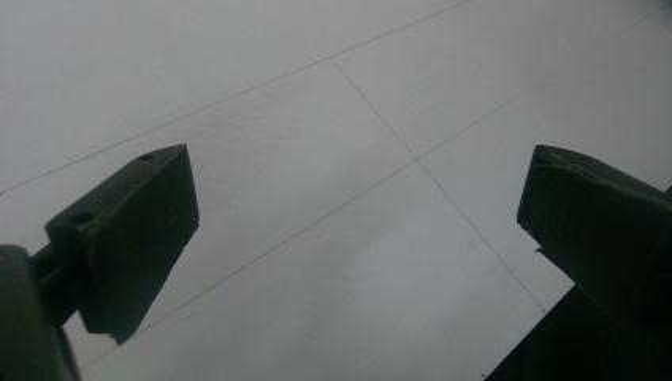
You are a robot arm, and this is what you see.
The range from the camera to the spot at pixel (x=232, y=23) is 9 inches.
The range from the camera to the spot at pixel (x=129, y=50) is 8 inches.
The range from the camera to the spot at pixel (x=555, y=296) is 7 inches.
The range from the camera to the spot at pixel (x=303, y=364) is 6 inches.
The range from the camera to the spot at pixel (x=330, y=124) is 8 inches.
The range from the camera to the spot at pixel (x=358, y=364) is 6 inches.
